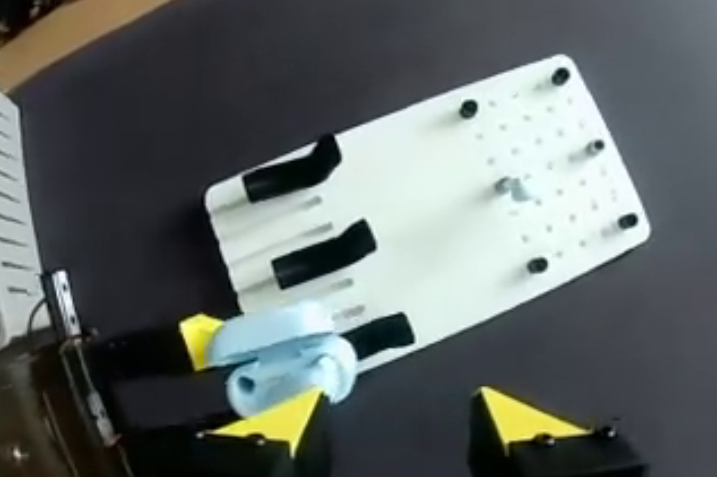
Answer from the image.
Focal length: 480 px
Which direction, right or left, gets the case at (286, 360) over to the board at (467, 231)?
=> right
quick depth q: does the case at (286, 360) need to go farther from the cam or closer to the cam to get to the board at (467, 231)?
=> farther
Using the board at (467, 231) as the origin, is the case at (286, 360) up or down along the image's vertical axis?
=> down
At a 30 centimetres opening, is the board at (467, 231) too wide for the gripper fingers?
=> No
